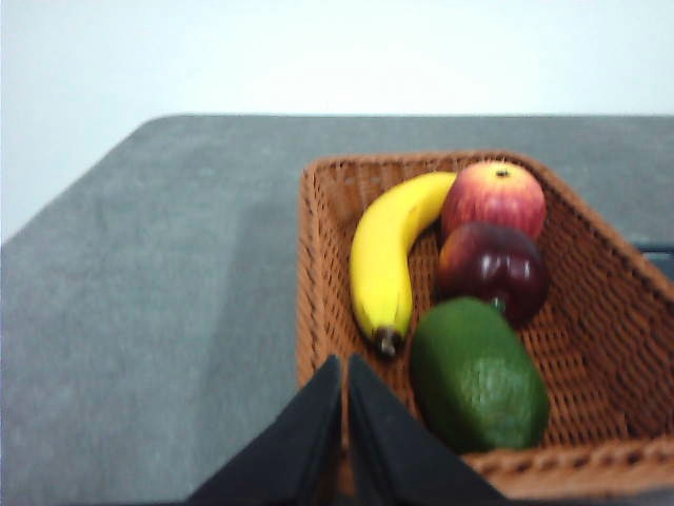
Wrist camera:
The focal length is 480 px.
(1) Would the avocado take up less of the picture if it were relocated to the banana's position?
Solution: yes
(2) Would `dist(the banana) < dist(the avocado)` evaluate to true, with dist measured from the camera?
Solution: no
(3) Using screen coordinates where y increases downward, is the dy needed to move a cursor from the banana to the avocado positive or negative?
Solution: positive
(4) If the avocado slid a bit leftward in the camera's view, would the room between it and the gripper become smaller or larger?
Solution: smaller
